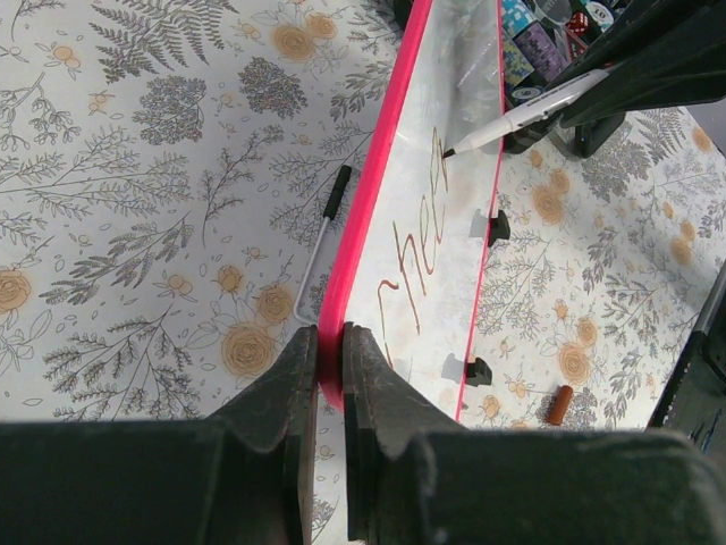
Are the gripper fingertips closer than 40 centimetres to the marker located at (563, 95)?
yes
